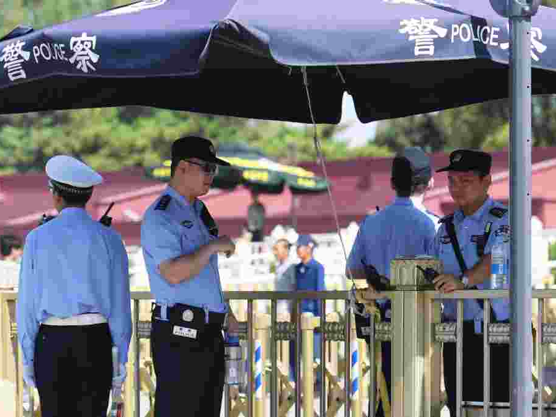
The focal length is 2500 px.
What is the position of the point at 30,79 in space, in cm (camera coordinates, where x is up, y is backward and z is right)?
(61, -1183, -117)

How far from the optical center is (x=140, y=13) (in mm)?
11578

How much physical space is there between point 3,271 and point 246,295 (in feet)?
6.62

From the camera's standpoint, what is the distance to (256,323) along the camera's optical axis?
677 inches

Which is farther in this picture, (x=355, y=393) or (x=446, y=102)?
(x=355, y=393)

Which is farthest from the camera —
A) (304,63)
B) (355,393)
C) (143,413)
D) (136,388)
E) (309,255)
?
(309,255)

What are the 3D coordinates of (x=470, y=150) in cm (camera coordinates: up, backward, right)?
(31, -1339, 103)

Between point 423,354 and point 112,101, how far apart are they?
4002 millimetres

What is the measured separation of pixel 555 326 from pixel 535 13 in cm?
230

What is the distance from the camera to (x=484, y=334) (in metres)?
11.8

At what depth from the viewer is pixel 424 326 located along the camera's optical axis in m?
12.2

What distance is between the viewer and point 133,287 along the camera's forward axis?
27390 mm

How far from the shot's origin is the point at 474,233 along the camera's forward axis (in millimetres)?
13180

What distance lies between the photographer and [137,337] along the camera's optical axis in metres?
14.6

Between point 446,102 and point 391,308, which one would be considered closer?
point 391,308

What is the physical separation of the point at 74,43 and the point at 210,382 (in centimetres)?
230

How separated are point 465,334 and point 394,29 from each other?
2716 millimetres

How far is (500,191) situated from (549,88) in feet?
197

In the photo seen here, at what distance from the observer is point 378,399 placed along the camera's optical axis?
43.6 ft

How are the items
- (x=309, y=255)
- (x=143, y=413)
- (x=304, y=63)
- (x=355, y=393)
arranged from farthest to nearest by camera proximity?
(x=309, y=255) > (x=143, y=413) > (x=355, y=393) > (x=304, y=63)

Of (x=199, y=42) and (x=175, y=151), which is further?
(x=175, y=151)

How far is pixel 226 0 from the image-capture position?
11375 millimetres

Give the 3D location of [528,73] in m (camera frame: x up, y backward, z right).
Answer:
(0.54, -10.05, 1.01)
